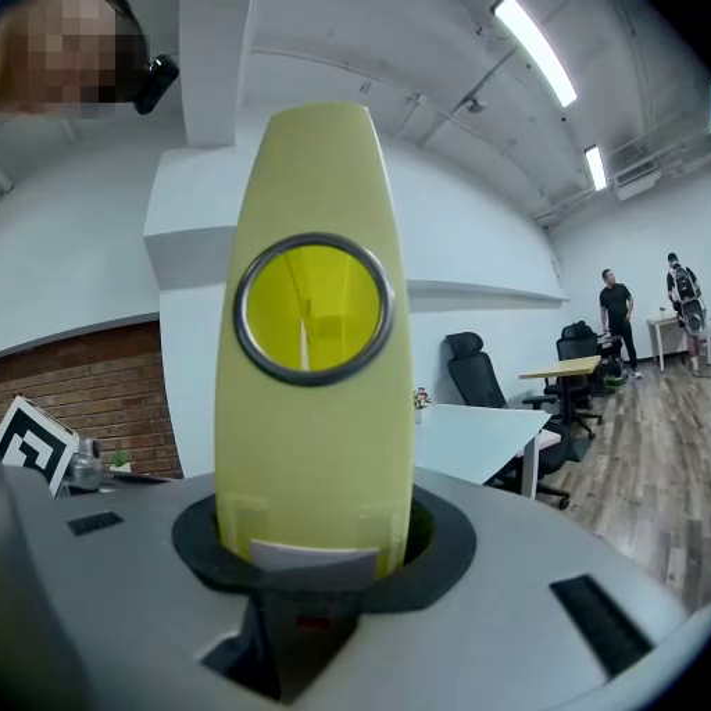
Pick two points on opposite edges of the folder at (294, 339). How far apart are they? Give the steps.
Actual span ≈ 5.9 cm
Opposite edges: (220, 339), (410, 339)
Apparent span = 410 − 220 = 190 px
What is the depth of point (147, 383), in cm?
76.6
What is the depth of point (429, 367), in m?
1.26
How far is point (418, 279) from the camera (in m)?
1.12
